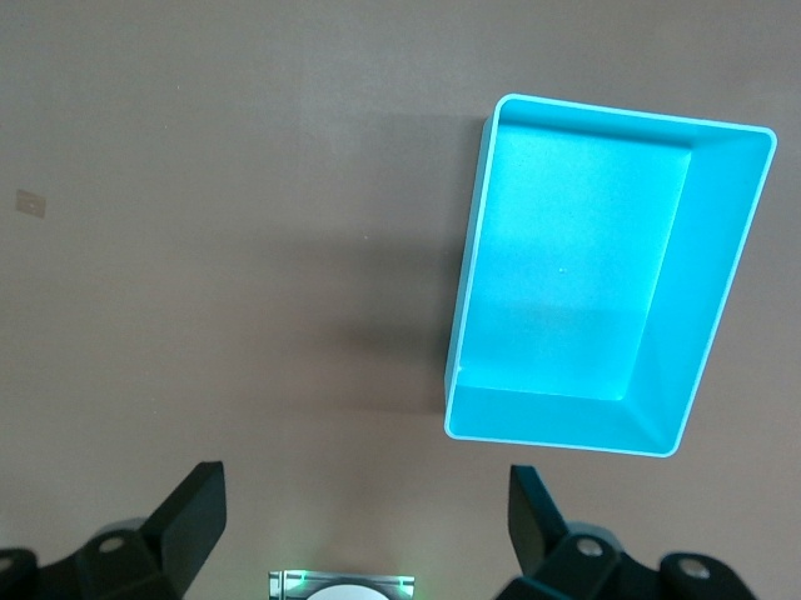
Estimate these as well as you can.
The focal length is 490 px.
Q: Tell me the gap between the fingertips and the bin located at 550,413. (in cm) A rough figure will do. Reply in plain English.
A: About 42 cm.
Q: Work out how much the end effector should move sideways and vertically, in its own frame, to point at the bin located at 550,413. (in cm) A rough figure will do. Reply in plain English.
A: It's 18 cm to the right and 11 cm down.
